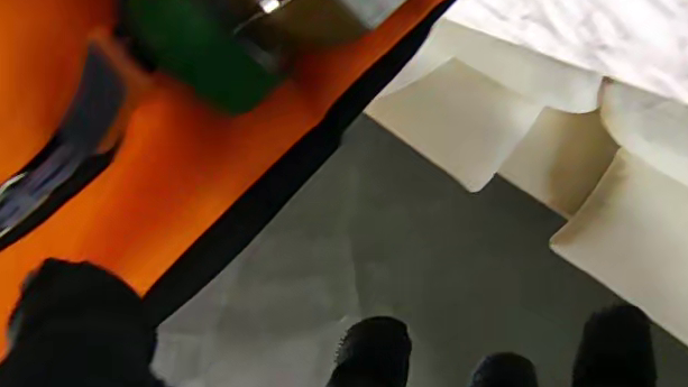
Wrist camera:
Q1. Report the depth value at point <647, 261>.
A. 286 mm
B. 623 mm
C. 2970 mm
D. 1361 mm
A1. B

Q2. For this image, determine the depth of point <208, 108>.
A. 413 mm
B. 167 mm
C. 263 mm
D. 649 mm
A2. B

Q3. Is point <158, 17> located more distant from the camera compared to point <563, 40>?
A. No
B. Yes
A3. A

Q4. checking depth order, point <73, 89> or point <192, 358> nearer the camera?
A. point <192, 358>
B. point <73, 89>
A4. B

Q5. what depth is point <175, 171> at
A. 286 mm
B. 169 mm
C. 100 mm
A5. B

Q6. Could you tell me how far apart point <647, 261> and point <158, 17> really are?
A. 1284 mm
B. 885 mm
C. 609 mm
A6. C

